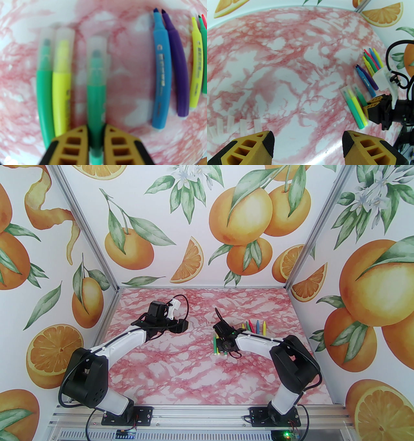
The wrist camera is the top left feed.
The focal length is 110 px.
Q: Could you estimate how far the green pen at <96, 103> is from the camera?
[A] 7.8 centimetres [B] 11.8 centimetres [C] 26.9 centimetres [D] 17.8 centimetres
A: A
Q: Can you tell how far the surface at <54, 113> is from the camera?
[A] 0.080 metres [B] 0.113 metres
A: A
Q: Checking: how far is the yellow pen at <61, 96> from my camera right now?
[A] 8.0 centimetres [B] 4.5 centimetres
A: A
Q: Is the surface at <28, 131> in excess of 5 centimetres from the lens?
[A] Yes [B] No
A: A
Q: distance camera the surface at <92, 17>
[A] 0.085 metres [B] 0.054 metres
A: A
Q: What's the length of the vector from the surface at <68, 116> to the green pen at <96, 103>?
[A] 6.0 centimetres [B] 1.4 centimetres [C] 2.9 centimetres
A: C
